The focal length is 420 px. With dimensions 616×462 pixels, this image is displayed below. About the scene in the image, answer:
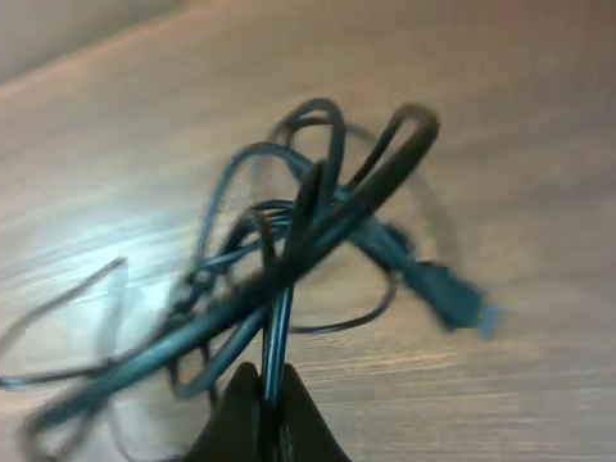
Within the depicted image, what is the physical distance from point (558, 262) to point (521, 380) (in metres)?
0.087

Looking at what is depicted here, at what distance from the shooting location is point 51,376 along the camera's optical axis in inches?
15.24

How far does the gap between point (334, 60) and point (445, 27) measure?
0.310 feet

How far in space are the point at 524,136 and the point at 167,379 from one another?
35.4 centimetres

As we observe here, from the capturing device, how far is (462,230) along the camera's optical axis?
32.7cm

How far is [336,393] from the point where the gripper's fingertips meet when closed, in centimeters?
25.3

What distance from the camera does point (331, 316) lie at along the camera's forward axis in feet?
1.110

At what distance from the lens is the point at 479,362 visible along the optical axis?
31.0 cm

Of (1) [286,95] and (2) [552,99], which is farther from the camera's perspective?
(1) [286,95]

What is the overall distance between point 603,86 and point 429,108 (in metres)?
0.120

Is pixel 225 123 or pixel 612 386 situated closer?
pixel 612 386

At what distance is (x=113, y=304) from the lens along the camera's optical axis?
1.259 feet

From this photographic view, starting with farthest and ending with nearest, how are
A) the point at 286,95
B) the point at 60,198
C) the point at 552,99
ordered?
the point at 60,198, the point at 286,95, the point at 552,99

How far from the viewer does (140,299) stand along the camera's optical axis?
37.8 cm

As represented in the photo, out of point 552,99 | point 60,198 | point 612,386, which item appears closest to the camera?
point 612,386

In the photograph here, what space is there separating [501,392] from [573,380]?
45 mm

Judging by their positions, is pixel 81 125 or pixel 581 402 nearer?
pixel 581 402

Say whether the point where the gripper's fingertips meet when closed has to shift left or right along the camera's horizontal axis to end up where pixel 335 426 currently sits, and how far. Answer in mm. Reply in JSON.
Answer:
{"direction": "right", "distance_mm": 30}

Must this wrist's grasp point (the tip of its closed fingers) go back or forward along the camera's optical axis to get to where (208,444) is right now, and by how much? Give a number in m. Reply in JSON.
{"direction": "back", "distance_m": 0.036}

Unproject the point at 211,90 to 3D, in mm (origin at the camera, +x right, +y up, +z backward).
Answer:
(-95, 137, -398)

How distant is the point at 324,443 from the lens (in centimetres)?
6.1

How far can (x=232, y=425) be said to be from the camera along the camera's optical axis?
0.209ft

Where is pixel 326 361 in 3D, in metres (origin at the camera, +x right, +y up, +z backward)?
(0.014, -0.103, -0.333)

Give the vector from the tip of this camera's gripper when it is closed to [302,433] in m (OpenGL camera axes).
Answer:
(0.009, 0.004, 0.031)

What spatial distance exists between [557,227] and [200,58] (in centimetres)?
34.5

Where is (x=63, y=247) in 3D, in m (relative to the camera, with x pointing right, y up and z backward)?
(-0.254, -0.017, -0.408)

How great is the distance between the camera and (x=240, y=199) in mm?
373
